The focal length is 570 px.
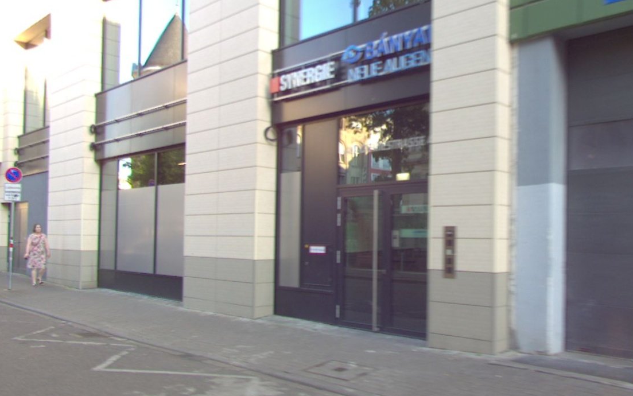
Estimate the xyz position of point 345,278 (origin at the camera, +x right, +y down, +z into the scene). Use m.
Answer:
(0.51, 1.33, 9.75)

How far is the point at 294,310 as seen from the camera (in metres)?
10.6

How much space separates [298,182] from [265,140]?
101cm

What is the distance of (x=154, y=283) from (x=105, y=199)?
3930mm

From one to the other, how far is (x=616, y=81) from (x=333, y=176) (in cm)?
488

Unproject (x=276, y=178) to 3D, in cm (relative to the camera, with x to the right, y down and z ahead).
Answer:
(-72, -35, 1116)

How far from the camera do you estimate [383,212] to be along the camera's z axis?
909 cm

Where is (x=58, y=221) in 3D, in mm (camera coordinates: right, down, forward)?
(-7580, 705, 18196)

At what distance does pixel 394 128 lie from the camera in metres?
26.8

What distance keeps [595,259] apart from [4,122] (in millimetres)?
21769

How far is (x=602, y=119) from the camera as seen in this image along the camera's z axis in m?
6.74

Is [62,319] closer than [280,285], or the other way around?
[280,285]

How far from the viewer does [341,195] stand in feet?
32.0

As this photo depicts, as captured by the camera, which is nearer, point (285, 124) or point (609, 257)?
point (609, 257)

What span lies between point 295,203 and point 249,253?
4.06 feet

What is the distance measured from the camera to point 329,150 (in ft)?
33.0

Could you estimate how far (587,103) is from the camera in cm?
692

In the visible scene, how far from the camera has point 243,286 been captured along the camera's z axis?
36.0 feet

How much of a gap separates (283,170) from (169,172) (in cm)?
2767

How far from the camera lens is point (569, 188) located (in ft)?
23.1

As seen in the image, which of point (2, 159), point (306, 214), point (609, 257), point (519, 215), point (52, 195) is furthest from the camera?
point (2, 159)

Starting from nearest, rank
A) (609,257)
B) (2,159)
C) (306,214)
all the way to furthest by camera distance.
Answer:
(609,257), (306,214), (2,159)

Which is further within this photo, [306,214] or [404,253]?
[404,253]
